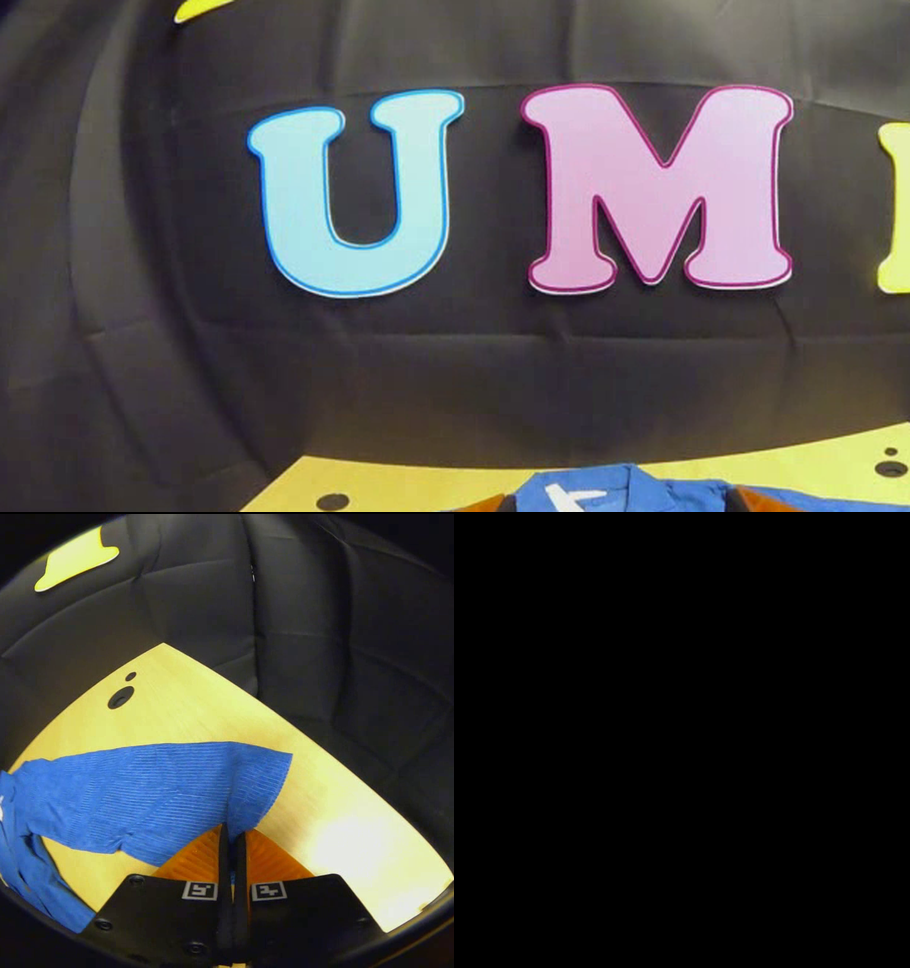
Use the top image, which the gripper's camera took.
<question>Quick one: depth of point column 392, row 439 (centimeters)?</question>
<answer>Point column 392, row 439 sits about 72.3 centimeters away.</answer>
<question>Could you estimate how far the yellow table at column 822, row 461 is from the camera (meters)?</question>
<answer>The yellow table at column 822, row 461 sits about 0.473 meters away.</answer>
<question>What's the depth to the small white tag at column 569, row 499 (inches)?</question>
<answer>Maybe 22.4 inches.</answer>
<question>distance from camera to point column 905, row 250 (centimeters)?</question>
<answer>Looks like 44.4 centimeters.</answer>
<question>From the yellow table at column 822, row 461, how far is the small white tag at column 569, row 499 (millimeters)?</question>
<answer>roughly 399 millimeters</answer>
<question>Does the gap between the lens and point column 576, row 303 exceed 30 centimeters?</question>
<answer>yes</answer>
